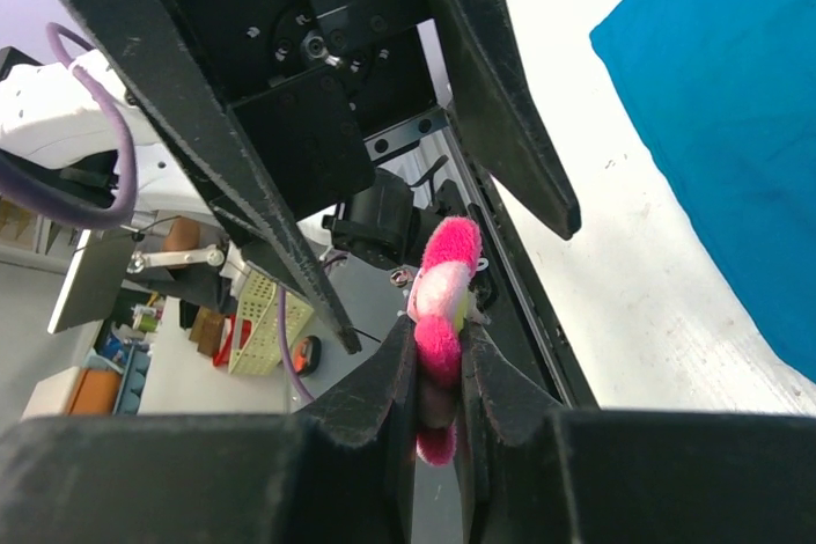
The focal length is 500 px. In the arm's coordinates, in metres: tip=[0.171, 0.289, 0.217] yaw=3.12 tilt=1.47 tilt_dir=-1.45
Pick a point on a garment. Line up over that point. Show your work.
Garment: at (778, 81)
Where the gripper would land: (438, 326)
Offset right in the image ≈ 0.060 m
Offset up in the image ≈ 0.189 m
Image right, in the arm's axes = (cos(yaw), sin(yaw)) = (cos(3.12), sin(3.12)) = (-1.000, 0.022)
Image up, in the arm's axes = (-sin(yaw), cos(yaw)) = (-0.022, -1.000)
Move = offset right × image right + offset up × image up = 0.060 × (-1.000, 0.022) + 0.189 × (-0.022, -1.000) = (-0.064, -0.188) m
Target = tip + move = (0.171, 0.289) + (-0.064, -0.188) = (0.107, 0.101) m
Length of the move = √((-0.064)² + (-0.188)²) = 0.199 m
Lined up already (within 0.02 m)? 0.199 ≥ 0.02, so no
